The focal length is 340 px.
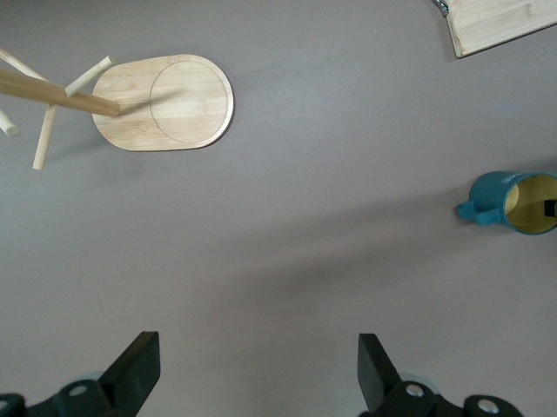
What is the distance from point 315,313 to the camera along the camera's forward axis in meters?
0.559

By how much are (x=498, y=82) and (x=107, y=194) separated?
61.9cm

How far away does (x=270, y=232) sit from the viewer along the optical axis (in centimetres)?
53.9

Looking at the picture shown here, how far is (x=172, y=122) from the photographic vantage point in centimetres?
51.1

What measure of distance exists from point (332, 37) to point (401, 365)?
21.05 inches

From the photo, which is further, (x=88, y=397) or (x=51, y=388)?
(x=51, y=388)

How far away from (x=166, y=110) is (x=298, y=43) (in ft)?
0.720

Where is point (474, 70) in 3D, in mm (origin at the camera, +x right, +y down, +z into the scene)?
(280, -205, 483)

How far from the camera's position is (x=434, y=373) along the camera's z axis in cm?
56.6

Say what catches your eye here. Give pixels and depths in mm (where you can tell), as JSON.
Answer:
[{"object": "rack", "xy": [165, 104], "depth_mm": 507}, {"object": "board", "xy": [501, 22], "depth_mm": 456}, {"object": "cup", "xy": [510, 201]}]

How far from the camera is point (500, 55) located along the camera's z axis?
0.478 m

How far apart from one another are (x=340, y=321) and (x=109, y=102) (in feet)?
1.615

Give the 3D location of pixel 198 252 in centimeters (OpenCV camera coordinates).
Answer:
(-13.4, 6.6, 55.1)

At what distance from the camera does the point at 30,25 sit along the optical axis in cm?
50.3

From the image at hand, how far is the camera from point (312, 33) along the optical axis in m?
0.485

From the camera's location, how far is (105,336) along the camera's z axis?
58.6 cm

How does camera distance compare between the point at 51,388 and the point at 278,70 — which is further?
the point at 51,388

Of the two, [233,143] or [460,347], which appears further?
[460,347]
